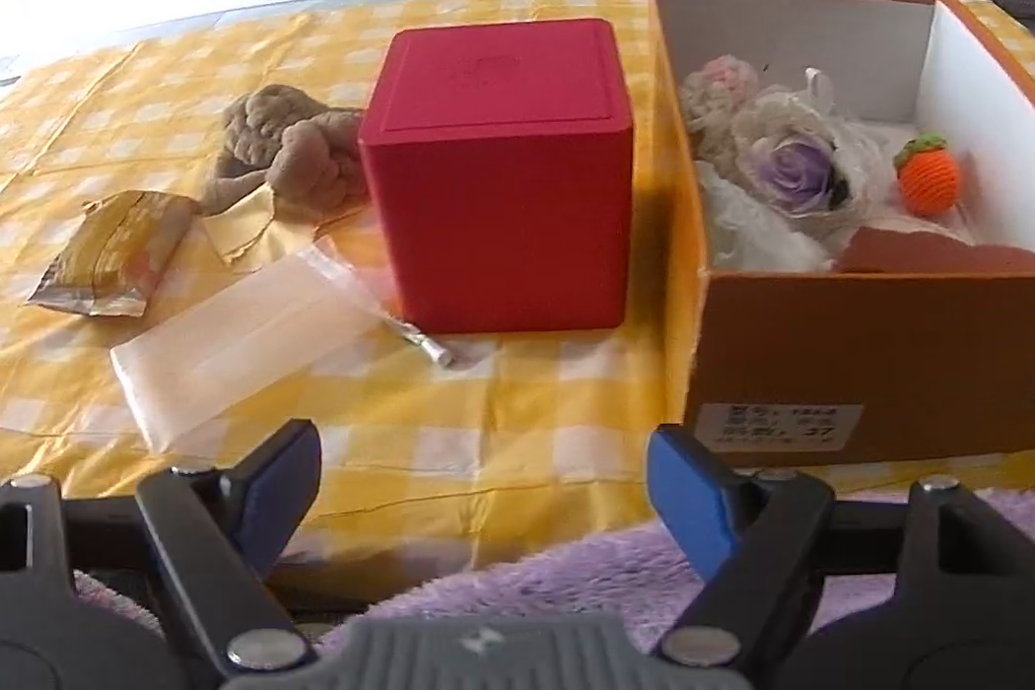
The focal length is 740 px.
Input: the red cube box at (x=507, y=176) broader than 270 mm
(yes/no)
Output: no
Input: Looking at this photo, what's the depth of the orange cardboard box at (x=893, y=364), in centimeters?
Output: 25.1 cm
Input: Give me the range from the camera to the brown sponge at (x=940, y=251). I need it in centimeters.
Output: 32.1 cm
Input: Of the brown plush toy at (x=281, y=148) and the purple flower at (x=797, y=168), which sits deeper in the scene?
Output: the brown plush toy
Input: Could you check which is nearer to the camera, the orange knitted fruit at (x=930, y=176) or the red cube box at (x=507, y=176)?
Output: the red cube box
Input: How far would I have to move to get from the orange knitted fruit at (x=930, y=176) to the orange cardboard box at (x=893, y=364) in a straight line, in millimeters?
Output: 195 mm
